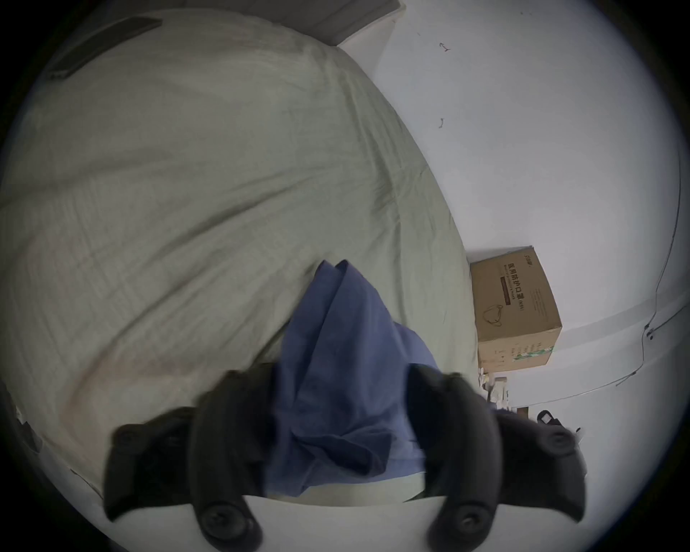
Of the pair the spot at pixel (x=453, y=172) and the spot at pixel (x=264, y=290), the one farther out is the spot at pixel (x=453, y=172).
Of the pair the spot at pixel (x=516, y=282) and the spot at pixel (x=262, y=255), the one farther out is the spot at pixel (x=516, y=282).
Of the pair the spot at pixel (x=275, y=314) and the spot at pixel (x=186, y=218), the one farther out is the spot at pixel (x=275, y=314).
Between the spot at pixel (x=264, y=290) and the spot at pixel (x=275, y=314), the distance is 1.6 cm.
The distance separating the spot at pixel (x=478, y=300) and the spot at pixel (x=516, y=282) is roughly 27.3 cm.
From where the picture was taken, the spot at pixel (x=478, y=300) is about 104.7 cm away.
